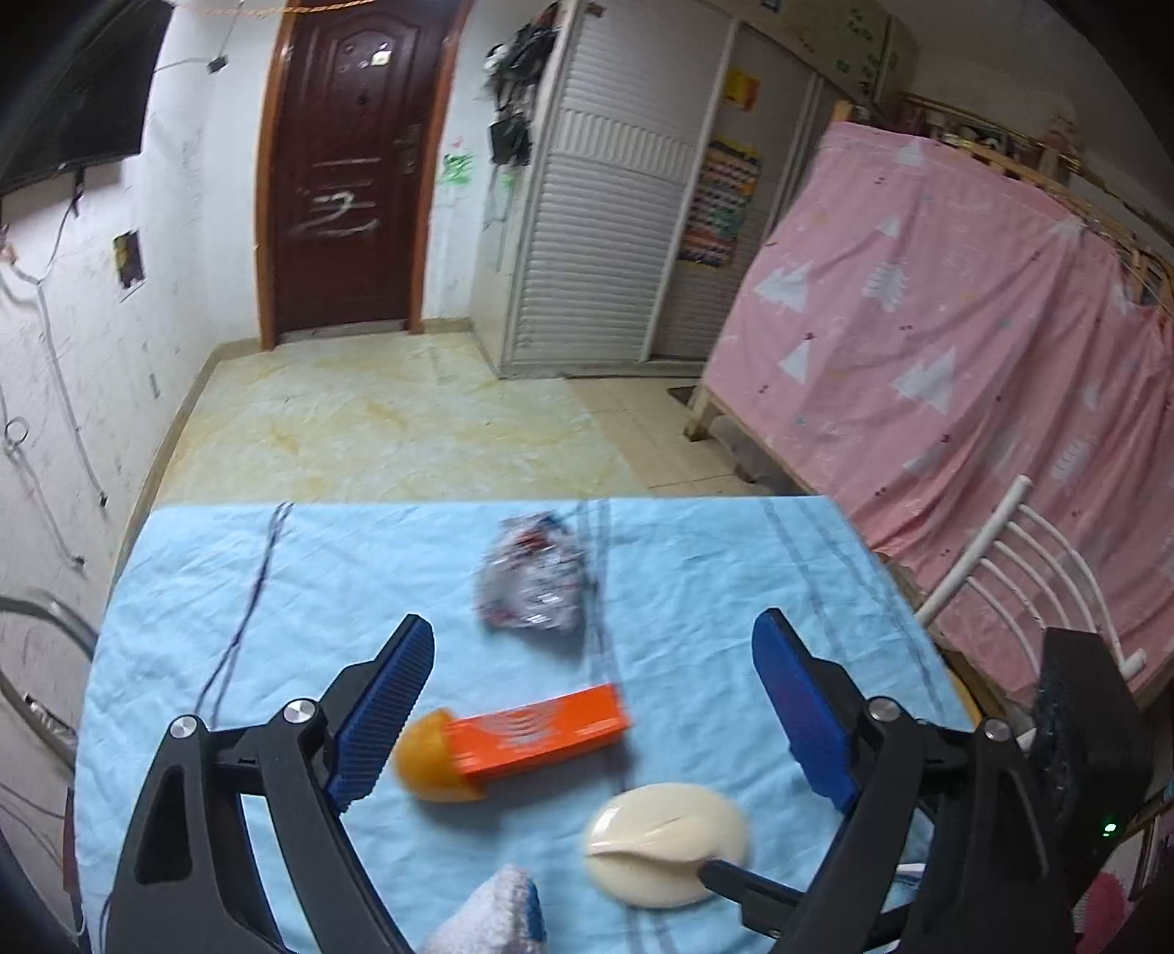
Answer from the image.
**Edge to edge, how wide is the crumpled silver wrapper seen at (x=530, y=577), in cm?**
approx. 5.9cm

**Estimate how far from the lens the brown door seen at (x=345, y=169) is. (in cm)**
approx. 148.0cm

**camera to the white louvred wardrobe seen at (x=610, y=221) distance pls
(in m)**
approx. 1.652m

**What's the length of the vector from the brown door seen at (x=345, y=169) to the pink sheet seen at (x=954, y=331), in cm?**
approx. 254.9cm

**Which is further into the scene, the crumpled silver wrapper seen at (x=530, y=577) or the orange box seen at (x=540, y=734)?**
the crumpled silver wrapper

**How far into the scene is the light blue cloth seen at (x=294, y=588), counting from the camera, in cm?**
approx. 21.3cm

